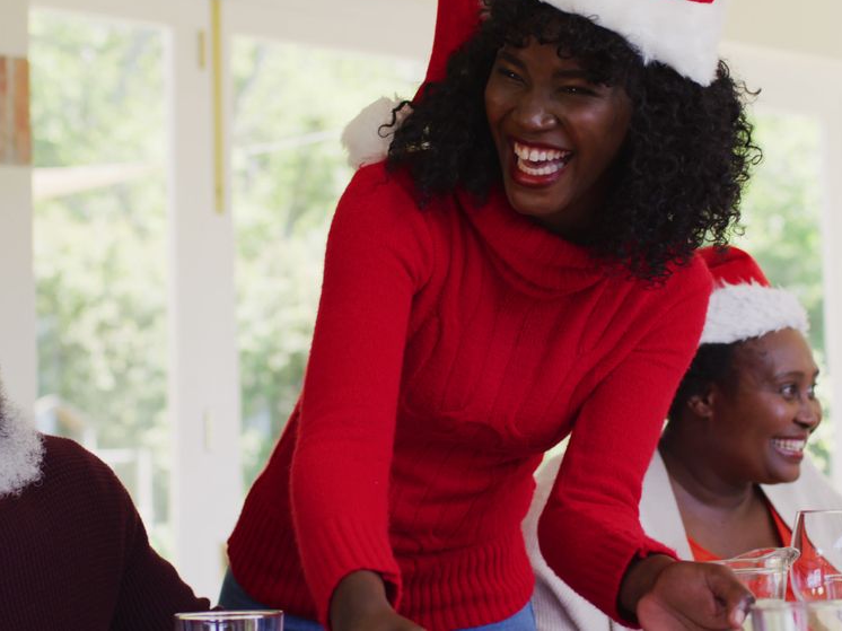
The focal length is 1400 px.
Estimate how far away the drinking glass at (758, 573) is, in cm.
133.2
